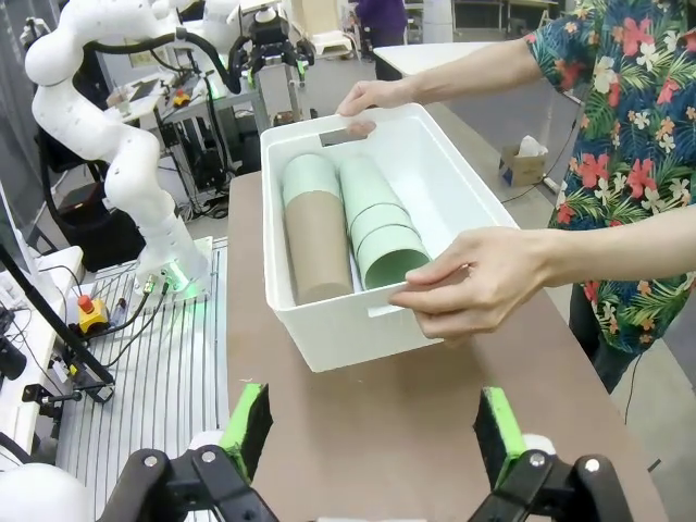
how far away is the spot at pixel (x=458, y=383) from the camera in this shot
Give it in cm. I'd say 57 centimetres.
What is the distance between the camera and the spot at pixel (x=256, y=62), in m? Its depth is about 0.65 metres.
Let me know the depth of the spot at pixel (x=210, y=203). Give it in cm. I'd estimate 259 centimetres.
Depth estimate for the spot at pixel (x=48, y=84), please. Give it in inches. 20 inches, roughly.
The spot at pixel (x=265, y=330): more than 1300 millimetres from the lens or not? no
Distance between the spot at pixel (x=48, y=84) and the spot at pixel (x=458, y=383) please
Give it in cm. My estimate is 91 centimetres.
